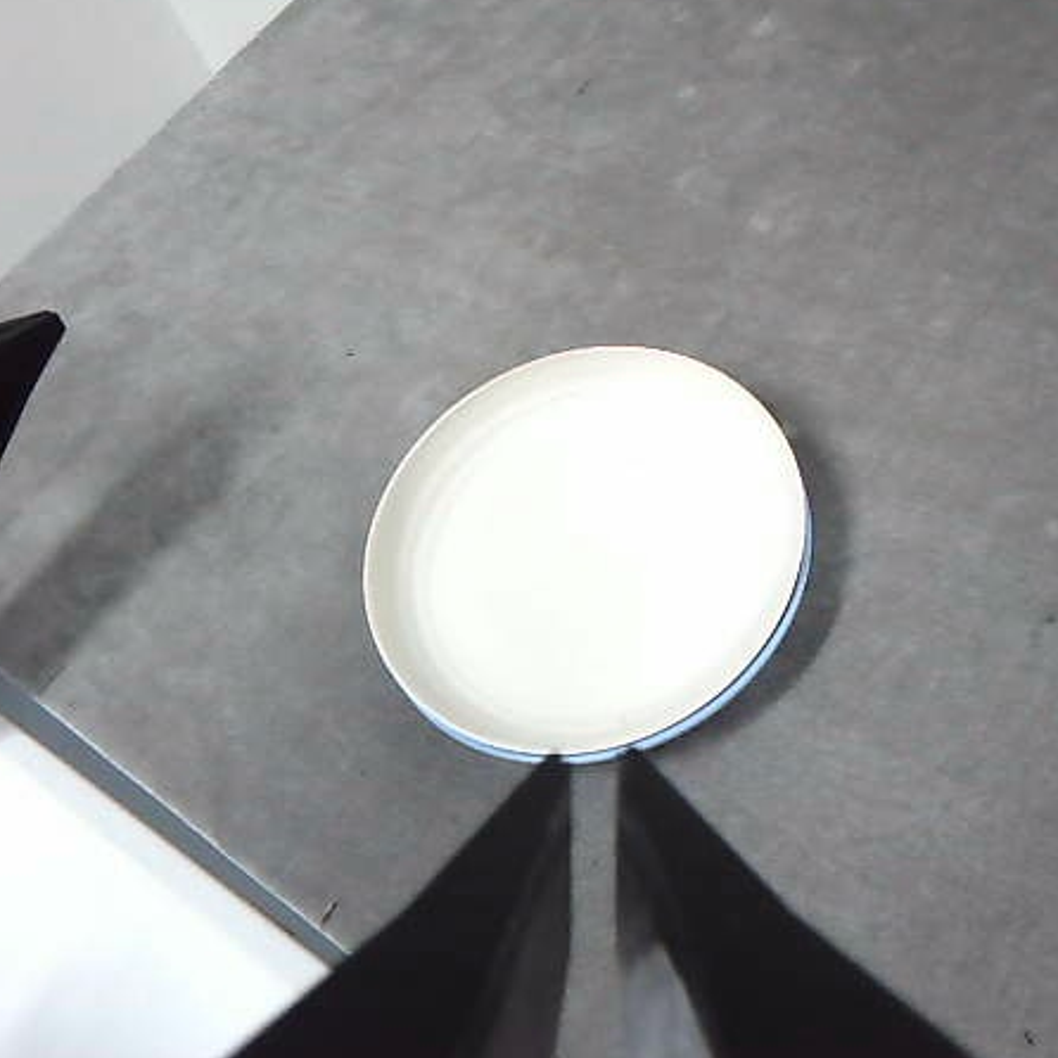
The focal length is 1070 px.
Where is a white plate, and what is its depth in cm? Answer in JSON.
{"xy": [587, 551], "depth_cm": 49.0}
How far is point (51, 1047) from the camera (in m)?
0.445
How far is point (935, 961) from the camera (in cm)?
36.8
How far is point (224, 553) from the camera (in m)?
0.569
